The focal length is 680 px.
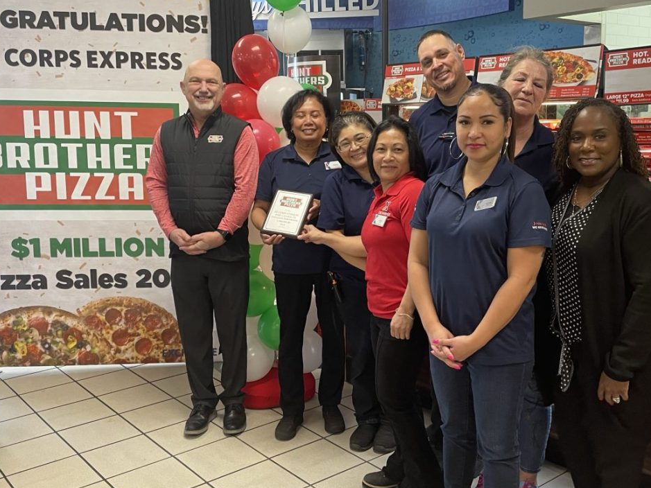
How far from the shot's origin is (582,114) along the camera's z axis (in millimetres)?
2120

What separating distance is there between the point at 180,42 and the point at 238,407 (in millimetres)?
2093

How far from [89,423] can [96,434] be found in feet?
0.52

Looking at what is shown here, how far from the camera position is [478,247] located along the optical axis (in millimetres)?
2041

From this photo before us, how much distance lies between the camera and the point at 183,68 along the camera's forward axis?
13.2ft

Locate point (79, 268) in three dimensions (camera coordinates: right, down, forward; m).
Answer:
(-1.48, 0.15, 4.17)

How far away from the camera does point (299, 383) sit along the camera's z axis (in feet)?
11.2

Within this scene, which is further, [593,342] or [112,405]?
[112,405]

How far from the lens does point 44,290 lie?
4.18 meters

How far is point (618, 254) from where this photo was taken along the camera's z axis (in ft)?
6.76

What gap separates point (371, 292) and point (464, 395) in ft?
1.85

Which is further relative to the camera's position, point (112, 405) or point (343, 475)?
point (112, 405)

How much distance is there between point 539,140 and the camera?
2.51m

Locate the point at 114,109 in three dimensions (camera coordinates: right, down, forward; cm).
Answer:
(-123, -78, 400)

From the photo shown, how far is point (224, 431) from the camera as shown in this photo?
3.46 metres

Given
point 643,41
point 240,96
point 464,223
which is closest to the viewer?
point 464,223

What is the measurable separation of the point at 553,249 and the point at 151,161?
205 centimetres

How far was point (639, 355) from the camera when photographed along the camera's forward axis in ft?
6.75

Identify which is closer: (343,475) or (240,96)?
(343,475)

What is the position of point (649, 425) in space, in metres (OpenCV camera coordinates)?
(1.06, 0.59, 2.20)

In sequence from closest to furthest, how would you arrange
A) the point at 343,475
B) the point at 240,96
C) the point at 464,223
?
the point at 464,223, the point at 343,475, the point at 240,96

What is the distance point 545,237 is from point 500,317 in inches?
10.8

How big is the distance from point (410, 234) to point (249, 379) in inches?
67.0
